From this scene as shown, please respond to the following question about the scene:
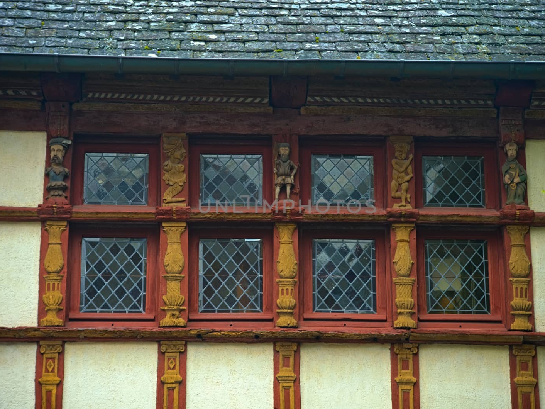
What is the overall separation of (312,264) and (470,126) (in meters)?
1.76

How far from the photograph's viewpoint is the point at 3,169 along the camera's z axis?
6836 mm

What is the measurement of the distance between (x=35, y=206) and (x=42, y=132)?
0.62m

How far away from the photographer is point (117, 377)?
6.52m

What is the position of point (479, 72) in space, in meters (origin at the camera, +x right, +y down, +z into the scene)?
(1.60, -1.02, 6.56)

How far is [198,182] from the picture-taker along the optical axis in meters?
7.02

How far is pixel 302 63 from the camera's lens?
6.50m

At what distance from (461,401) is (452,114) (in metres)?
2.33

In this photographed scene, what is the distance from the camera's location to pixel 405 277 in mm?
6750

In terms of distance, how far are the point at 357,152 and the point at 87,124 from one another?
2.24 meters

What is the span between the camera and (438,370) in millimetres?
6617

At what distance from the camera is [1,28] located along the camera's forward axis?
6.75 meters

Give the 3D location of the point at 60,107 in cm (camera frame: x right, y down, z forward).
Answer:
(-172, -79, 692)

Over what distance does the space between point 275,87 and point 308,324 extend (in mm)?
1933

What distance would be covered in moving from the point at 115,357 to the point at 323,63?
2.76m

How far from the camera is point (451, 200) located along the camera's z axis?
7.08 meters

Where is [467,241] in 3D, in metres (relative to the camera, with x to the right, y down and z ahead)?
(1.62, 0.30, 7.05)

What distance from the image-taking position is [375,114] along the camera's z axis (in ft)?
23.2
